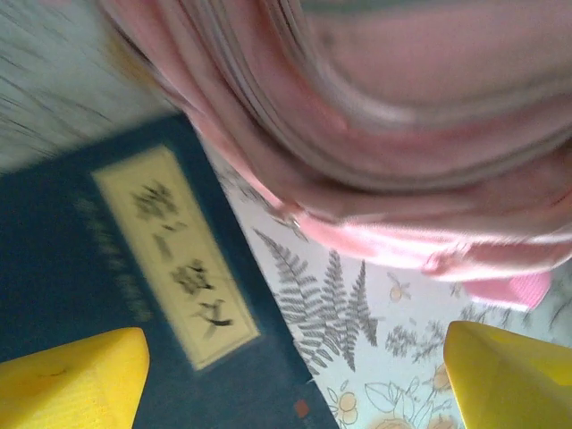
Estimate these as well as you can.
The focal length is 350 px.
Out of the book at pixel (121, 236) and the pink strap at pixel (521, 292), the one positioned closer to the gripper's fingertips is the book.
If the book at pixel (121, 236) were picked up and set down at the pink bag at pixel (404, 131), it would have traveled across the image to the right.
Distance to the camera of the pink strap at pixel (521, 292), compared with the pink bag at pixel (404, 131): farther.
The vertical direction in the picture that takes the pink strap at pixel (521, 292) to the pink bag at pixel (404, 131) is up.
